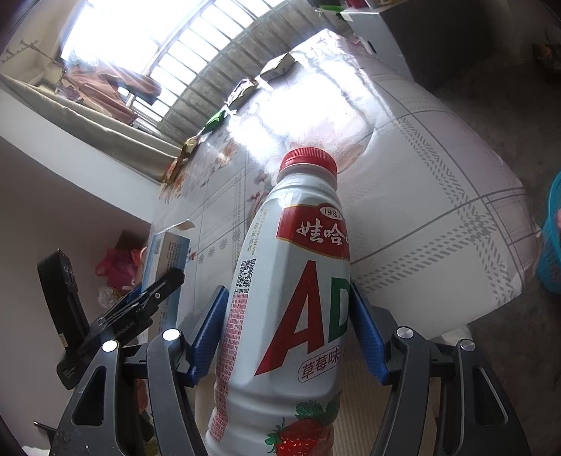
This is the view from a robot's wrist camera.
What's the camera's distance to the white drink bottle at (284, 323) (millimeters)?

Roughly 78 millimeters.

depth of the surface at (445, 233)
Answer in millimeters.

Roughly 105 millimeters.

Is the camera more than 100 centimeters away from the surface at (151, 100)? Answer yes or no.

Yes.

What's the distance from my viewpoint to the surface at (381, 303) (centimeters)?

Roughly 11.8 centimeters.

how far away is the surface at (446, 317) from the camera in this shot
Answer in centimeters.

Roughly 8.7 centimeters.

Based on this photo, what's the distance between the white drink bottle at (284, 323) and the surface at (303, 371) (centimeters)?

Roughly 2.0 centimeters.

